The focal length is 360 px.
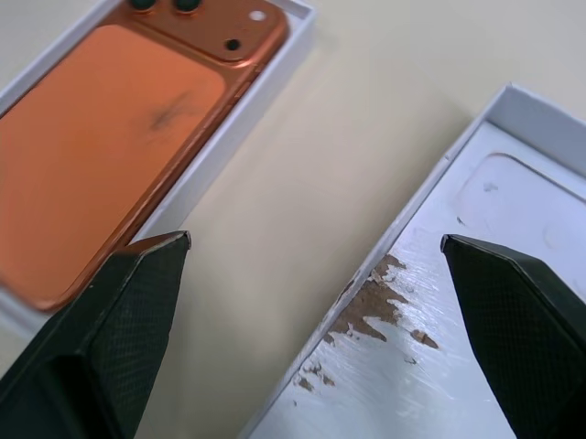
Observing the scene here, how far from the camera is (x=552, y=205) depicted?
0.468 feet

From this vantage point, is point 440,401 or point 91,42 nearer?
point 440,401

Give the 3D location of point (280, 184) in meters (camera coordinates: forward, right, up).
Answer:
(0.152, -0.003, 0.014)

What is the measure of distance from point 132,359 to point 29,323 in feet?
0.262

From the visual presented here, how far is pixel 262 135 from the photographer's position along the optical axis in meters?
0.161

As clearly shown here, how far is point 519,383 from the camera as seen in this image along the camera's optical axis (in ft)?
0.223

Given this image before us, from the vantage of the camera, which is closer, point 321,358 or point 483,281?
point 483,281

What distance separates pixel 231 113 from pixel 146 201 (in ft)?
0.163

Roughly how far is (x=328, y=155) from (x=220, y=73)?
0.057 metres

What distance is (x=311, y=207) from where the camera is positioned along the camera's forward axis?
147 millimetres

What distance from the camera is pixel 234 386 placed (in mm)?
122

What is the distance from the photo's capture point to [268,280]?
13.6 cm

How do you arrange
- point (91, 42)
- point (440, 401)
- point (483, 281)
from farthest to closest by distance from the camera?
point (91, 42)
point (440, 401)
point (483, 281)

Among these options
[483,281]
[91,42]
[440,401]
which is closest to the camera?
[483,281]

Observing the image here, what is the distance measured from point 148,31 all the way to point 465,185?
0.152 meters

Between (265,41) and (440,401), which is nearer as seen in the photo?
(440,401)

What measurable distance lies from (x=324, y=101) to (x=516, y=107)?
0.081 metres

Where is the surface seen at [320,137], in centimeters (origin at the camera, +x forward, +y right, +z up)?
(16.0, 1.4, 3.6)

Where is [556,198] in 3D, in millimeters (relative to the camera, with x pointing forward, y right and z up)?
(144, 108, 8)

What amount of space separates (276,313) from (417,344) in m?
0.050

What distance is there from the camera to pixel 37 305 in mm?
114

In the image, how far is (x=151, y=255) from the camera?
0.248 feet

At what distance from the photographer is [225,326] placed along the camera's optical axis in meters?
0.130
